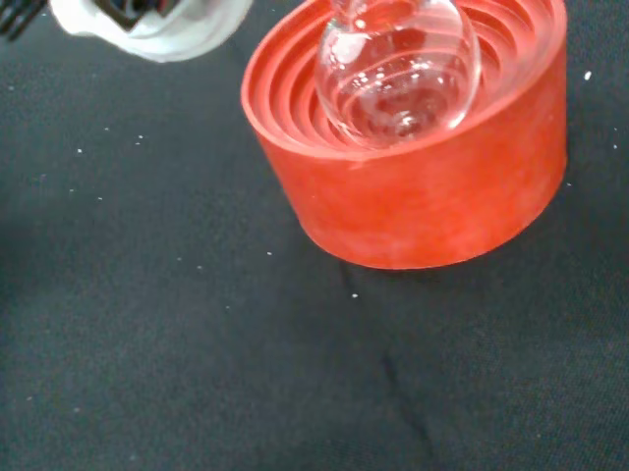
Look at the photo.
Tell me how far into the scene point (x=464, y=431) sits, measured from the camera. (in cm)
~15.2 cm.

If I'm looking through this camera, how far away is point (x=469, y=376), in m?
~0.160 m.

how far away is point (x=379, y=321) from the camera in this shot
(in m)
~0.178 m.

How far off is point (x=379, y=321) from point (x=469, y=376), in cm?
~3.0 cm.

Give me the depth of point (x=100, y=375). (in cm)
~19.6 cm.

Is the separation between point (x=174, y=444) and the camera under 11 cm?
Nope.

